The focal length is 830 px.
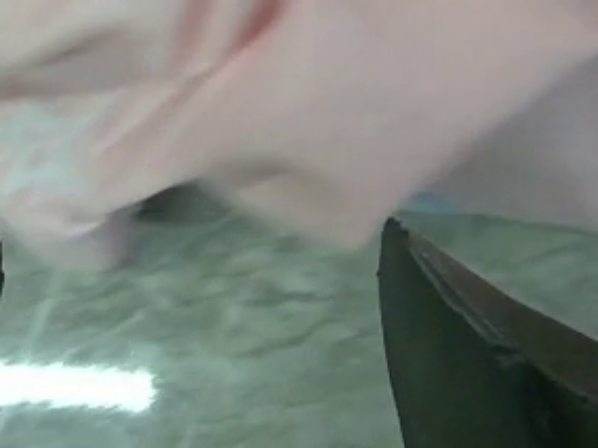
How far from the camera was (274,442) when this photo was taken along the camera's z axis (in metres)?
0.344

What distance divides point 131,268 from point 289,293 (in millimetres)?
65

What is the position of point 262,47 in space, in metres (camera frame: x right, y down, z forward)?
(-0.009, -0.041, 0.189)

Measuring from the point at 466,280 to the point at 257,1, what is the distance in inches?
3.63

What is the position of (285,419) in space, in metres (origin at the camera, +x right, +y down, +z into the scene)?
(-0.006, 0.078, 0.343)

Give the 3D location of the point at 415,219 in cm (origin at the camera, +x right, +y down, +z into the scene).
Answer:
(4.6, -0.2, 33.7)

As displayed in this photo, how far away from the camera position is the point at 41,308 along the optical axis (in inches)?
13.40

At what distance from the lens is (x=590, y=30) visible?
0.588 feet

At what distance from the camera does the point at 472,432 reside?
10.0 cm

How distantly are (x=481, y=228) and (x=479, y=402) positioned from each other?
0.247 meters

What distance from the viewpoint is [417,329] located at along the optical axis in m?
0.124

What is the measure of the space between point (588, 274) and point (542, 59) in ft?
0.578

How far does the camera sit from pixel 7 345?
34.2 cm

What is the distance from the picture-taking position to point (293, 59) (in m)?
0.186

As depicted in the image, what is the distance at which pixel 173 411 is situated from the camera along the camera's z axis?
34.3cm

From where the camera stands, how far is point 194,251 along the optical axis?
338mm
